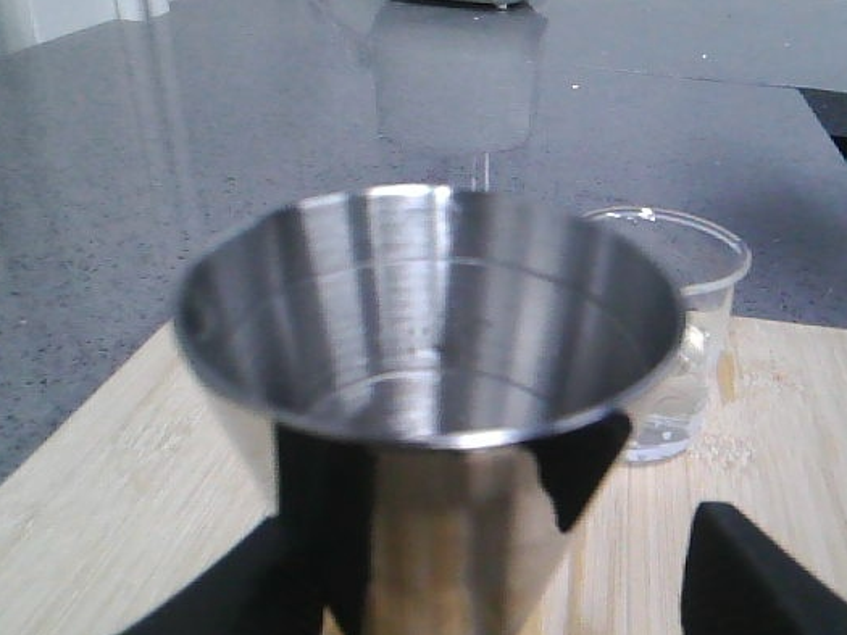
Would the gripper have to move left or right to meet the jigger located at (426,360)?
left
